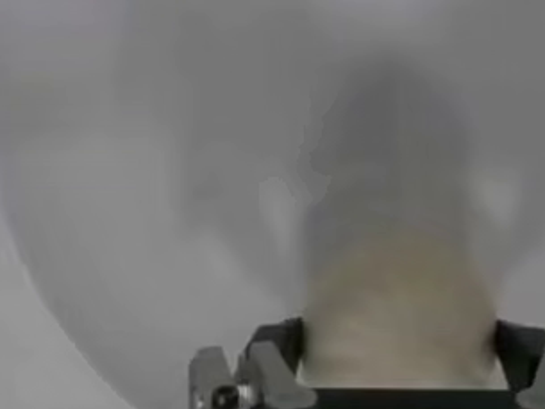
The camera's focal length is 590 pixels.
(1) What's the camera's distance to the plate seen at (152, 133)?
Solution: 24.3 centimetres.
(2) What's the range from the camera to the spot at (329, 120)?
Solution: 24.4 centimetres.
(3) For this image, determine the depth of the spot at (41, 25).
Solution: 23.2 centimetres.
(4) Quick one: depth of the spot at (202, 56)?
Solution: 24.2 centimetres.
